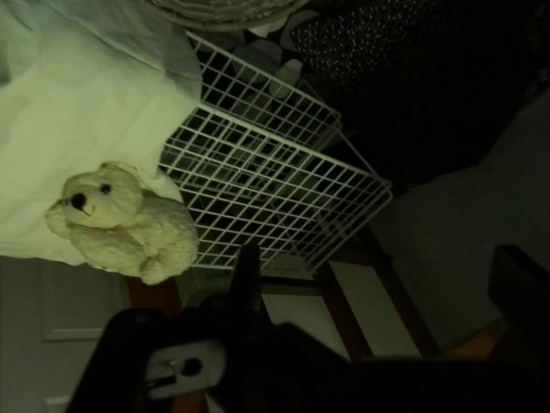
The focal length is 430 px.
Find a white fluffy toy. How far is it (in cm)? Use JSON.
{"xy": [129, 228], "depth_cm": 43.5}
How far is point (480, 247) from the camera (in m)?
1.324
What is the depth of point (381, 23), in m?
0.782
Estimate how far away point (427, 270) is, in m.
1.452
